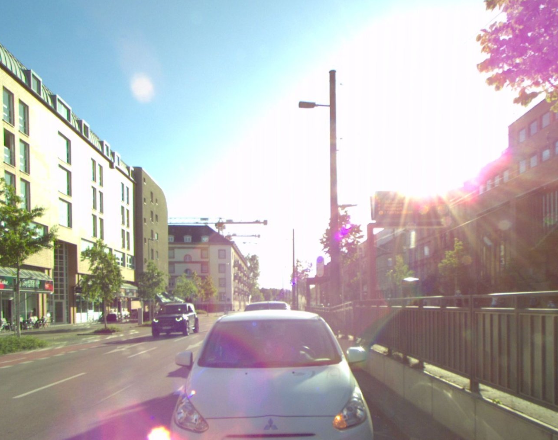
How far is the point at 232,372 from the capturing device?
14.4ft

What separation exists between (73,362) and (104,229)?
31.7 m

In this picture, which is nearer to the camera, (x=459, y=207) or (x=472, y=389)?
(x=472, y=389)

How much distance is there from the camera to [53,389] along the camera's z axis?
7.78 metres

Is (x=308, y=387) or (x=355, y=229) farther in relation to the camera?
(x=355, y=229)

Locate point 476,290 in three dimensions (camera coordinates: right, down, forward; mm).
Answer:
(26129, 9516, 52099)

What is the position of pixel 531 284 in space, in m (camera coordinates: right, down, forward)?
(24.46, 6.40, 38.39)

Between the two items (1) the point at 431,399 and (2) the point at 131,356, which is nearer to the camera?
(1) the point at 431,399

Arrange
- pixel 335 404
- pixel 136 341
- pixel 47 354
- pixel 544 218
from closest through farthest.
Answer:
pixel 335 404 → pixel 47 354 → pixel 136 341 → pixel 544 218

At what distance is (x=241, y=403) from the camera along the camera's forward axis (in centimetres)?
294

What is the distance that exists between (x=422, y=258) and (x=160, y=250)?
44981mm

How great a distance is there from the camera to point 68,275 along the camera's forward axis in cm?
3476

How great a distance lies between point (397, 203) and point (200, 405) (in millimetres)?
7006

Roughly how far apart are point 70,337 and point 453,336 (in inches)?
965

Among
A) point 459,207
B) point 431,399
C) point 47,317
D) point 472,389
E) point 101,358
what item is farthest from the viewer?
point 459,207

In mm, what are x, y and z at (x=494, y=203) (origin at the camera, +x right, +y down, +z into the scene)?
(25958, -1501, 49789)

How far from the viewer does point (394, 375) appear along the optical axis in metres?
5.69

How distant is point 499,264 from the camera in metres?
50.1

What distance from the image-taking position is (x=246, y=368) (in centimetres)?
458

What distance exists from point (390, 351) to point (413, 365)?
83 cm

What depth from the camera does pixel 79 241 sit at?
3591 cm

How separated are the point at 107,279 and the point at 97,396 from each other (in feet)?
69.9

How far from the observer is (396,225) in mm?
8888
